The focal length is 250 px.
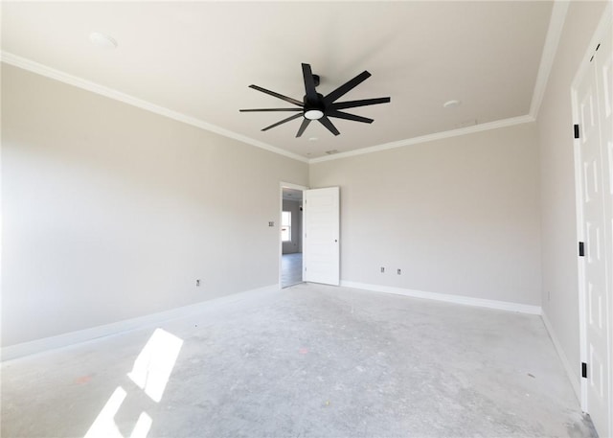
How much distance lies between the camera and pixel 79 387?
2.05 metres

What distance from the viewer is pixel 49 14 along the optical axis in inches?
79.8

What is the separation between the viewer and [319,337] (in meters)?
2.97

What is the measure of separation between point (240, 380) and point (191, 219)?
2547 mm

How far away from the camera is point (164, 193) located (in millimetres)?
3627

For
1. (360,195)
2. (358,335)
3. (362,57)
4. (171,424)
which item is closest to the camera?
(171,424)

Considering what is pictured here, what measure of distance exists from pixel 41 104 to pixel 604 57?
15.2ft

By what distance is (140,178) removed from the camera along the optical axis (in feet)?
11.1

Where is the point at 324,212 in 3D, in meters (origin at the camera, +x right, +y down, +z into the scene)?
(0.41, -0.15, 5.81)

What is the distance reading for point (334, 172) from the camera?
19.3 feet

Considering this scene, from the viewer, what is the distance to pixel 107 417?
172 cm

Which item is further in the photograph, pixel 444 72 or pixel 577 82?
pixel 444 72

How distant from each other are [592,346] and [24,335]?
478 centimetres

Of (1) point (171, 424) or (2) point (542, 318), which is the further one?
(2) point (542, 318)

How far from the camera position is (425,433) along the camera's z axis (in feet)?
5.20

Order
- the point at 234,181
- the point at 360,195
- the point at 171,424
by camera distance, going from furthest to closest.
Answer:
1. the point at 360,195
2. the point at 234,181
3. the point at 171,424

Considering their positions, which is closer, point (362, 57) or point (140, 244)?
point (362, 57)

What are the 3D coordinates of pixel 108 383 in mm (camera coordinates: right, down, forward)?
(-1636, 1363, 2098)

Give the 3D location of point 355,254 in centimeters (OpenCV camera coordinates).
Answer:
(107, 77, 549)

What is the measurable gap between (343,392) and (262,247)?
334 cm

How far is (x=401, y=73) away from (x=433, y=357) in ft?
9.79

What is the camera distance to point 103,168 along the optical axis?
309 centimetres

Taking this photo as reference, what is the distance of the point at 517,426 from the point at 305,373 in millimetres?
1504
